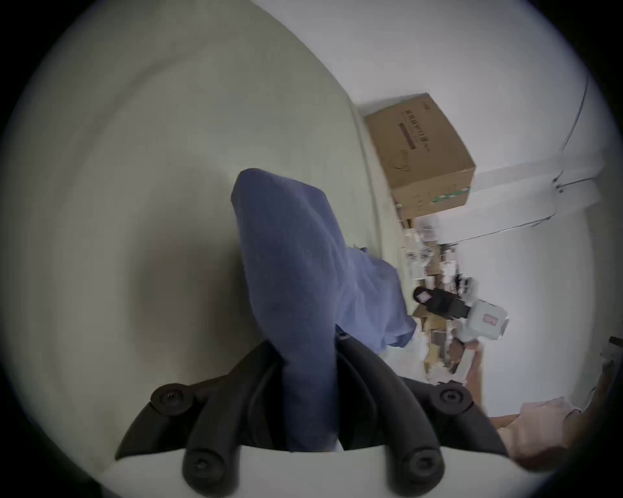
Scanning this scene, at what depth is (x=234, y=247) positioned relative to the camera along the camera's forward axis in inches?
5.25

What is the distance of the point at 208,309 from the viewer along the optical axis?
0.352ft

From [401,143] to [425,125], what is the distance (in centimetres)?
19.5

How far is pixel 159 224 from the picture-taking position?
90mm

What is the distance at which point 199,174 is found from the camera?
0.387 ft

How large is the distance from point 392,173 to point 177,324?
1.044 metres

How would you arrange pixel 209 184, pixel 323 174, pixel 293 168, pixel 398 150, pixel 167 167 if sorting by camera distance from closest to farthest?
pixel 167 167 < pixel 209 184 < pixel 293 168 < pixel 323 174 < pixel 398 150

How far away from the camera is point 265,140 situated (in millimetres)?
184

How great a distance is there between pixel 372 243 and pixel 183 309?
0.352m

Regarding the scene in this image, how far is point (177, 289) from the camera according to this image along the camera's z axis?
0.093 metres

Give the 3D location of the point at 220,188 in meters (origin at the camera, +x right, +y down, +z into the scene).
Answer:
(-0.074, -0.049, 0.132)

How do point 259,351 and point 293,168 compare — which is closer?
point 259,351

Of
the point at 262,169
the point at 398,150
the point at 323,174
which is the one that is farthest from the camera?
the point at 398,150

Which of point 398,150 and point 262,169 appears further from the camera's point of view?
point 398,150

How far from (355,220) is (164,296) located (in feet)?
0.996

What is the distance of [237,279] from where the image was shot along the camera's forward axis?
130 millimetres

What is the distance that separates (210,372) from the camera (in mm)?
95

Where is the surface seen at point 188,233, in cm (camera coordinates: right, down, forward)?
(-8.3, -1.1, 10.6)

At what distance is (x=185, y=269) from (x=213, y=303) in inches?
1.16

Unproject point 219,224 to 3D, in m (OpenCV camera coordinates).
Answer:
(-0.069, -0.019, 0.126)

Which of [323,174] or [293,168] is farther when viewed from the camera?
[323,174]

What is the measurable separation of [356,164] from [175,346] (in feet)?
1.556

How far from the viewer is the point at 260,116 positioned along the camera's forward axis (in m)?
0.184
